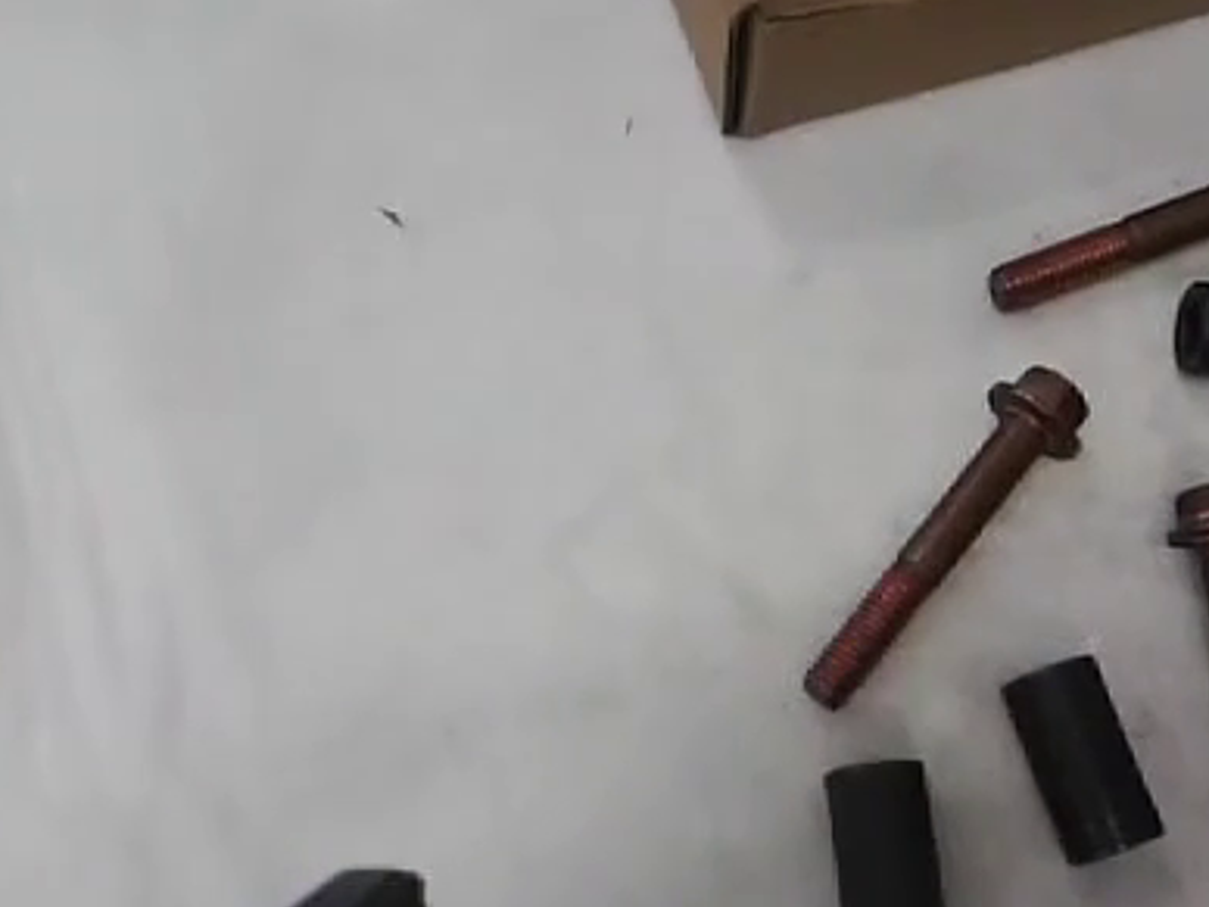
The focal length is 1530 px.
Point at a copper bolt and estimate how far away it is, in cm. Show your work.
Position in the image: (1042, 406)
Edges: (822, 651), (1069, 383)
Apparent span = √((1069 - 822)² + (651 - 383)²) = 364 px
Real span ≈ 6.6 cm
Distance = focal length · real span / apparent span = 1530 · 6.6 / 364 = 27.7 cm
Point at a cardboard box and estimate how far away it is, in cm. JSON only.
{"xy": [917, 14], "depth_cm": 27.1}
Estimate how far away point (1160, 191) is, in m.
0.307
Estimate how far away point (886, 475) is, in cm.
28.5
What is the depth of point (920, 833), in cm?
25.7
